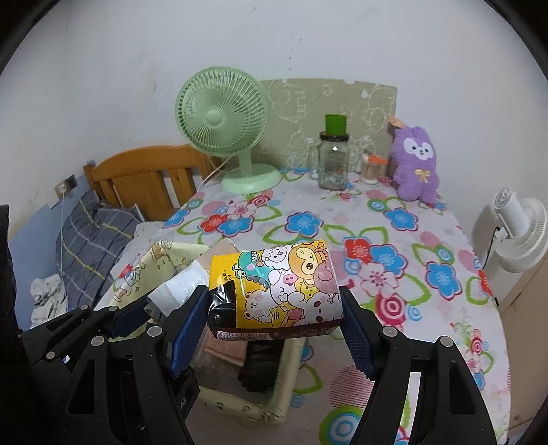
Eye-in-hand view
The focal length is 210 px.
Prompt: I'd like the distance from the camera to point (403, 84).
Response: 39 centimeters from the camera.

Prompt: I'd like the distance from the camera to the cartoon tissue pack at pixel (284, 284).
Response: 11 centimeters from the camera.

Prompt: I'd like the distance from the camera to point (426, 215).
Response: 41 centimeters from the camera.

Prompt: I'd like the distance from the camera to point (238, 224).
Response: 44 centimeters from the camera.

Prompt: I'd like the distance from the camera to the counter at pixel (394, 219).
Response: 40 centimeters from the camera.

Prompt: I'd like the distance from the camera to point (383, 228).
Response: 38 centimeters from the camera.

